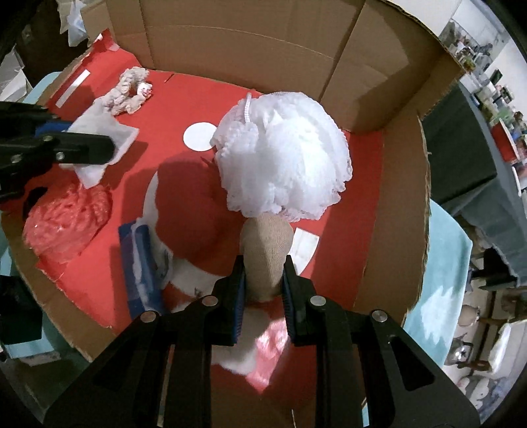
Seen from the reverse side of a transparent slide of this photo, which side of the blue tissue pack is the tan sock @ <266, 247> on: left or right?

left

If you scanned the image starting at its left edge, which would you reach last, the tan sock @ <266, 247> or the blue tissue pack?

the tan sock

